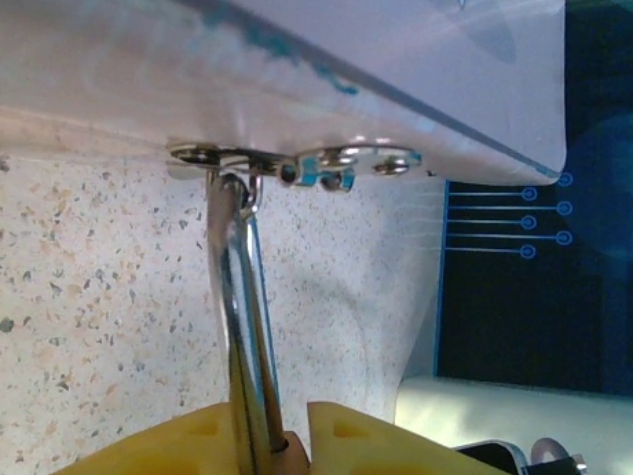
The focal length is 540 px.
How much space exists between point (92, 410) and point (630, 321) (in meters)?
0.62

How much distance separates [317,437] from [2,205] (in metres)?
0.09

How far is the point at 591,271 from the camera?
642 millimetres

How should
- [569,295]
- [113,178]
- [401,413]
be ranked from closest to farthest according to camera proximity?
[113,178]
[401,413]
[569,295]

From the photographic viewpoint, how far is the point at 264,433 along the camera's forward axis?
0.07 metres

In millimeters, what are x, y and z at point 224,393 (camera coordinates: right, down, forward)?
(-36, 60, 207)

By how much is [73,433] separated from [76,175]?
0.07 meters

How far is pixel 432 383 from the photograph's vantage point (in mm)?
465

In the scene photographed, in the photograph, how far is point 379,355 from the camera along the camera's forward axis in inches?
15.97

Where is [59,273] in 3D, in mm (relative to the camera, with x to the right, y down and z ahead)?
(-65, 9, 131)

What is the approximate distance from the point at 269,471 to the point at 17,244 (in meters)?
0.09

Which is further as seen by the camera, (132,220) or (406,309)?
(406,309)

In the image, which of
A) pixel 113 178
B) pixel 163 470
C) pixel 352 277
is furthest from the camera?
pixel 352 277

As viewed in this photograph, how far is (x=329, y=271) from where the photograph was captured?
0.31 metres

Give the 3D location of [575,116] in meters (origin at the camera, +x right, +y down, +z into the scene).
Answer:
(0.321, -0.151, 0.688)

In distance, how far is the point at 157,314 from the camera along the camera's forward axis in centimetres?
16.7

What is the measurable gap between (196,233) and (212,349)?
0.146ft

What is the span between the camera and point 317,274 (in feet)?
0.95

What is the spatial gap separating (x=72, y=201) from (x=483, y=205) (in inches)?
24.96

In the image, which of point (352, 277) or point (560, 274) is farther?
point (560, 274)

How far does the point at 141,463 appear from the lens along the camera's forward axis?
0.227ft

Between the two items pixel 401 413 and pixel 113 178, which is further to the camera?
pixel 401 413

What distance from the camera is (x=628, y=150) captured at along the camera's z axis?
25.86 inches
